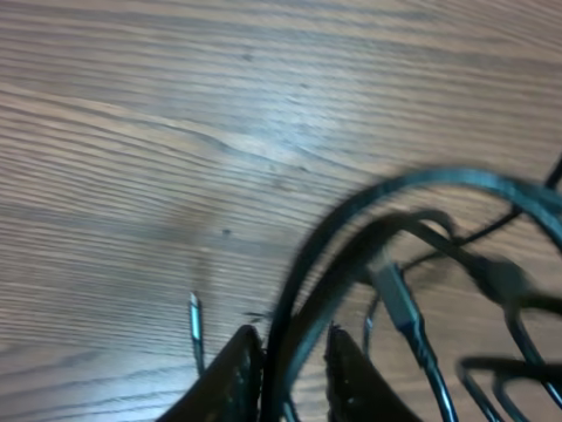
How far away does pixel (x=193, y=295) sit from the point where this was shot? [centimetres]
27.2 cm
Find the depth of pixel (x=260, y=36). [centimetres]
26.4 cm
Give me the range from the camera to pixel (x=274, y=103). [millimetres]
270 mm
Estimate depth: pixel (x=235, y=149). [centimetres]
26.8 cm
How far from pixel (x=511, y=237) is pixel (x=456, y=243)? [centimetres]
5.3 cm
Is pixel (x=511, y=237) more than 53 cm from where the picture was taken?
nope
